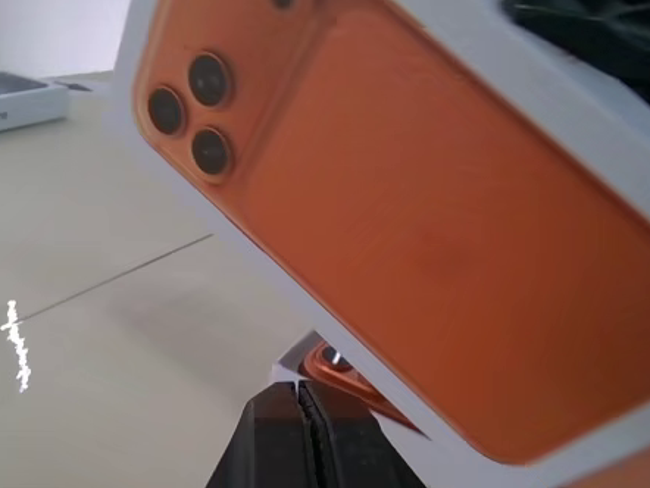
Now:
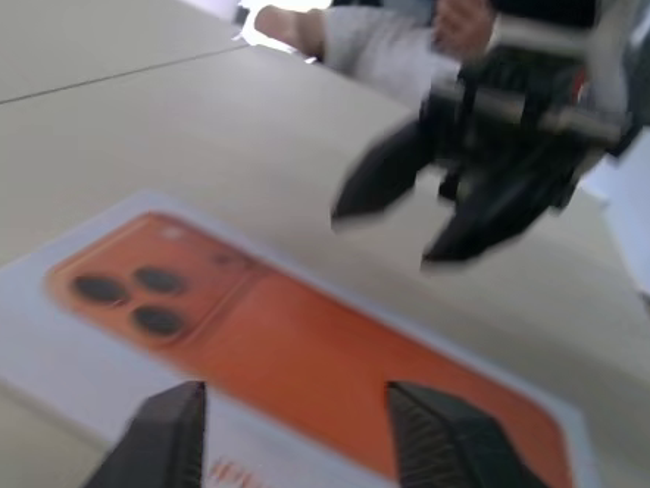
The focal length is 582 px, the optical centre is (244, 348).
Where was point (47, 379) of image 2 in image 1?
hidden
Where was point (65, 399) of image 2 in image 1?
hidden
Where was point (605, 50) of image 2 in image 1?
out of view
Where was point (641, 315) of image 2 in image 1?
out of view
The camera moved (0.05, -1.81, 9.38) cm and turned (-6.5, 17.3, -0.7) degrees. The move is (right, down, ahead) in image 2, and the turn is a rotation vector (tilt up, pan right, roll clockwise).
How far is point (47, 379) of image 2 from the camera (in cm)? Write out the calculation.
In image 1: hidden, so can't triangulate
Estimated depth ≈ 15.9 cm
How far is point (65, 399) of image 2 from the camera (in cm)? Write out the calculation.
In image 1: hidden, so can't triangulate
Estimated depth ≈ 16.0 cm
